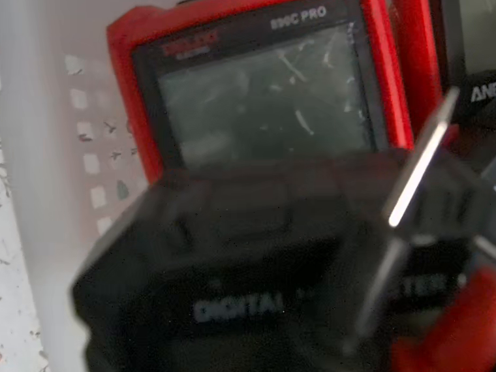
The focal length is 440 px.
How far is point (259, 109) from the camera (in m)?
0.13
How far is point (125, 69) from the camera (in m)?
0.12
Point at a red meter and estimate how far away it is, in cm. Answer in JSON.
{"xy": [260, 73], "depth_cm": 12.4}
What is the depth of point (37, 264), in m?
0.13
